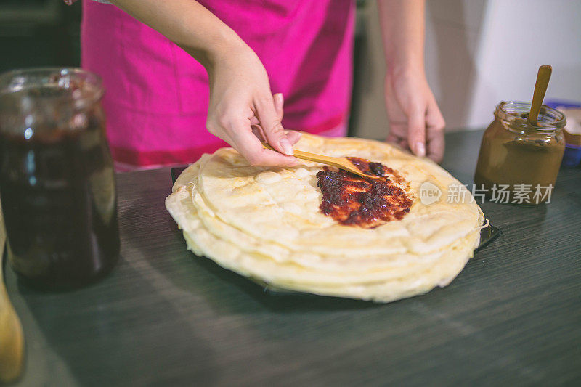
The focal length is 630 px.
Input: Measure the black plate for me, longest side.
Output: 29.5 centimetres
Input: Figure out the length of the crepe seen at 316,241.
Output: 25.7 centimetres
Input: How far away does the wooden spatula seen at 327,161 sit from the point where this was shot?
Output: 59.2 centimetres
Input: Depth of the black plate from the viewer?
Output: 55.4 centimetres
